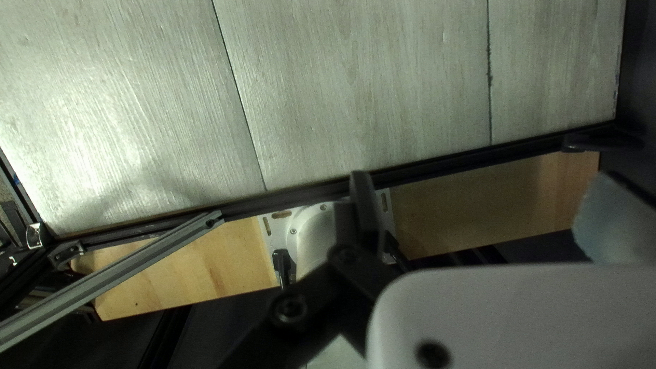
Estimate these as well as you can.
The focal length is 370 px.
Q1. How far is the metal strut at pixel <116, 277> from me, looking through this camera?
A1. Estimated at 14.9 in.

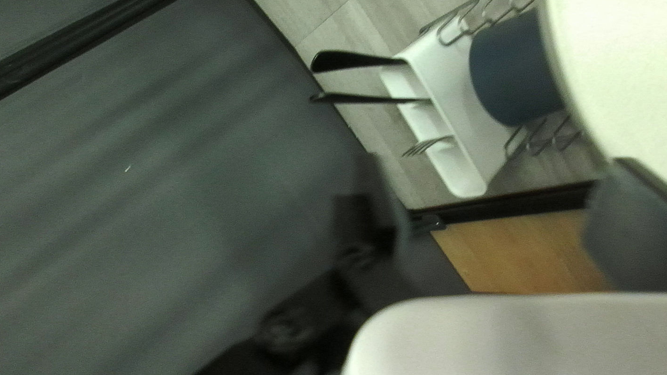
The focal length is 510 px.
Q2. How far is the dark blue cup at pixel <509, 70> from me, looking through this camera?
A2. Estimated at 16.4 in.

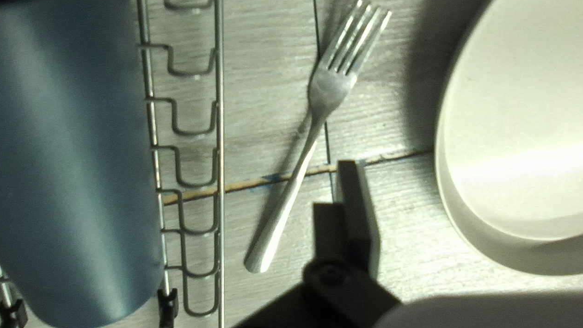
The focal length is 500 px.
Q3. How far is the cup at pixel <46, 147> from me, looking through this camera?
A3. Estimated at 6.3 in.

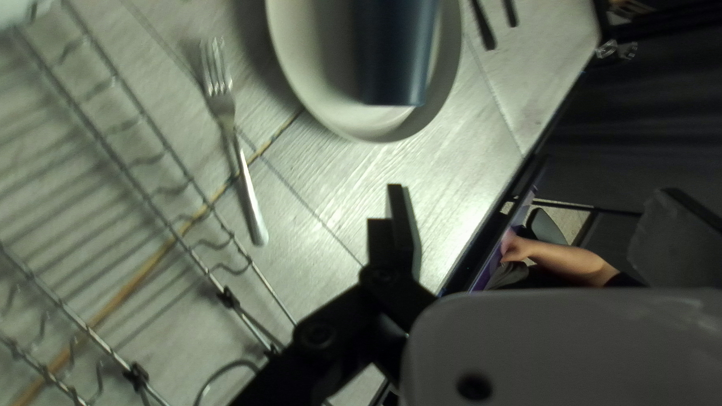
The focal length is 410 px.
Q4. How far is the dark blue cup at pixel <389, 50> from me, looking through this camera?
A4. Estimated at 14.2 in.

